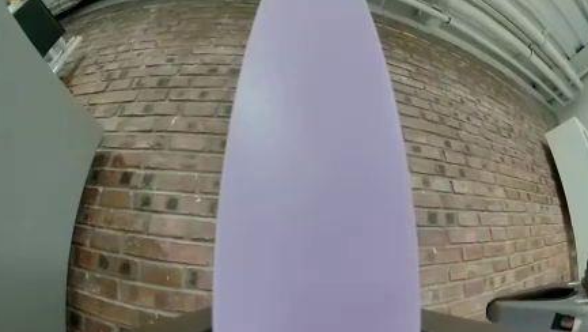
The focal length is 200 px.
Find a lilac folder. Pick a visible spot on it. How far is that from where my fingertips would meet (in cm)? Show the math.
Where the fingertips would meet: pixel (331, 286), depth ≈ 11.0 cm
Lilac folder: pixel (317, 255), depth ≈ 6.0 cm
Forward = object depth - fingertip depth = 6.0 - 11.0 = -5.0 cm
Right of the fingertips ≈ -0.8 cm
Down from the fingertips ≈ -3.5 cm
Total distance = sqrt(forward^2 + right^2 + down^2) = sqrt((-5.0)^2 + (-0.8)^2 + (-3.5)^2) = 6.2 cm
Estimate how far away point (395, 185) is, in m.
0.07
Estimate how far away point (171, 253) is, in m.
0.42
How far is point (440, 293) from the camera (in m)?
0.53
